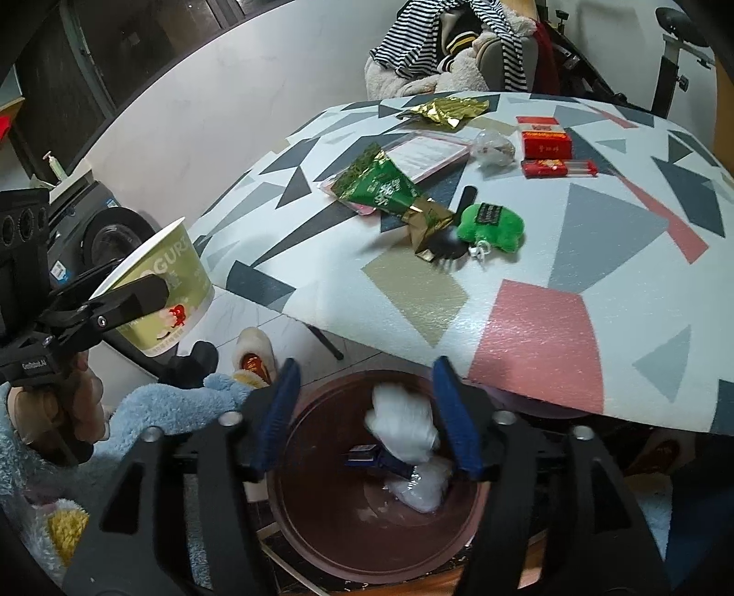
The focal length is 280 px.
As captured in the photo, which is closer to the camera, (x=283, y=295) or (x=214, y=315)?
(x=283, y=295)

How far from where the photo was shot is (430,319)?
0.572 ft

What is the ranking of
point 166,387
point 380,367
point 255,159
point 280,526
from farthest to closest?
1. point 255,159
2. point 380,367
3. point 166,387
4. point 280,526

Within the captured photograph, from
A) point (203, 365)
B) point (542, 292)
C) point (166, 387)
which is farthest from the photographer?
point (203, 365)

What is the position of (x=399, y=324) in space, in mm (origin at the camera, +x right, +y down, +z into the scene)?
(21, 20, 181)

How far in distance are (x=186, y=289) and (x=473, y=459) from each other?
153 millimetres

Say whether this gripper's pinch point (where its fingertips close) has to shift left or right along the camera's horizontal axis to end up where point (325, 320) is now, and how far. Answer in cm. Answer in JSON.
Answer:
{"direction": "left", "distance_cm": 3.3}

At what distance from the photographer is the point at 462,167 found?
0.271m

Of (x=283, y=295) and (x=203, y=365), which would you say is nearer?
(x=283, y=295)

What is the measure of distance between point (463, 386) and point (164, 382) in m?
1.151

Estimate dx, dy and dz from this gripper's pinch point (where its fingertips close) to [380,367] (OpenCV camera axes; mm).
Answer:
(32, 156, 593)

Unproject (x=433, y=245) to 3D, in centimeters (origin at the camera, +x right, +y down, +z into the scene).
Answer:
(4.8, -3.5, 19.9)

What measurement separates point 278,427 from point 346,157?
39.7cm

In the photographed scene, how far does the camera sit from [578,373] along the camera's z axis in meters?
0.118

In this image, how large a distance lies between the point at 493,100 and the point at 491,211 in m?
0.405

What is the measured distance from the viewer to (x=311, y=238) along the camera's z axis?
276mm

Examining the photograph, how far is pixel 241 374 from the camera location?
2.095ft

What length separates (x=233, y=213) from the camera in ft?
1.355

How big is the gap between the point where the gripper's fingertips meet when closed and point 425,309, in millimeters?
67

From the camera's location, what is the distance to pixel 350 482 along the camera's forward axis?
0.426 m

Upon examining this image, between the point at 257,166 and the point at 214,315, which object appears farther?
the point at 214,315

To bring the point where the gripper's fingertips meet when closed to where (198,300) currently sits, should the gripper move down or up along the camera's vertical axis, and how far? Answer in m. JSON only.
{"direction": "up", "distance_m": 0.033}

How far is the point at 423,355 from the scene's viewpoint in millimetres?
168

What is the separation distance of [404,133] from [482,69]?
41.9 centimetres

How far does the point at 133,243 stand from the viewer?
0.969m

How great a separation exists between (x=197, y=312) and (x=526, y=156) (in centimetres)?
32.8

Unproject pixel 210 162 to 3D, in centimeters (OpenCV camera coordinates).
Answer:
(-70.5, -58.9, 102.8)
